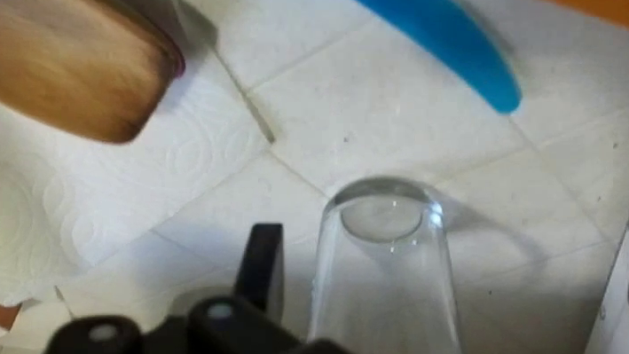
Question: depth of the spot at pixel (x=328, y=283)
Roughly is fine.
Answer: about 13 in

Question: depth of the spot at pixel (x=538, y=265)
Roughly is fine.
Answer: about 16 in

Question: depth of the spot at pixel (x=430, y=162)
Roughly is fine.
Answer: about 13 in

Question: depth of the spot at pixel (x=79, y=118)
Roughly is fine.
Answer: about 11 in

